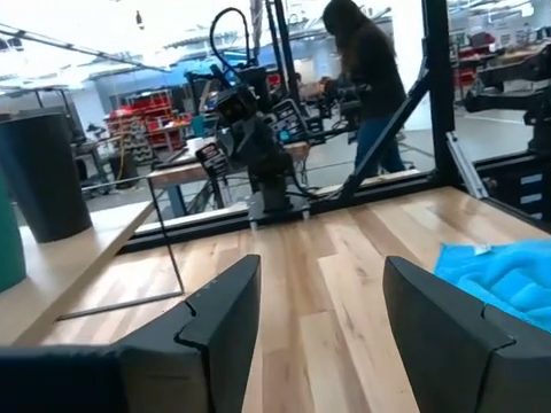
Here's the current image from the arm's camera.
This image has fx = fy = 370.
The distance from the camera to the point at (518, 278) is 14.4 inches.
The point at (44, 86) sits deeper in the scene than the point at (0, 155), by 185.3 inches.
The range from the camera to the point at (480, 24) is 180.1 inches.
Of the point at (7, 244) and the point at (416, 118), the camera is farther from the point at (416, 118).
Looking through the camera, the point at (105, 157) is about 213.4 inches away.
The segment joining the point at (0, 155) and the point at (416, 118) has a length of 26.8 inches.
